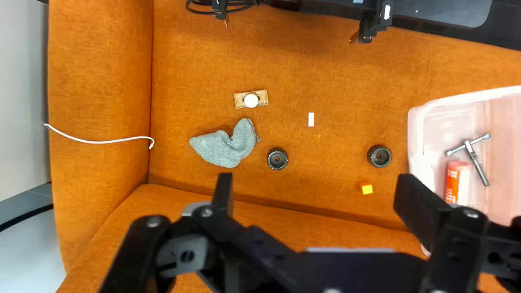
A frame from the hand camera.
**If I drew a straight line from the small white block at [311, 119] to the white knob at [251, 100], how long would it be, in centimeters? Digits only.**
17.5

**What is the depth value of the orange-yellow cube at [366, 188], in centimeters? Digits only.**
83.4

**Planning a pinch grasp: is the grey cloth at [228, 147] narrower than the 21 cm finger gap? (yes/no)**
yes

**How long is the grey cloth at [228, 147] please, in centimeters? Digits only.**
16.8

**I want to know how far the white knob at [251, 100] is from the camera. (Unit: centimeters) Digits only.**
81.6

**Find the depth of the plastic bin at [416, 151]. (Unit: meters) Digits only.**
0.726

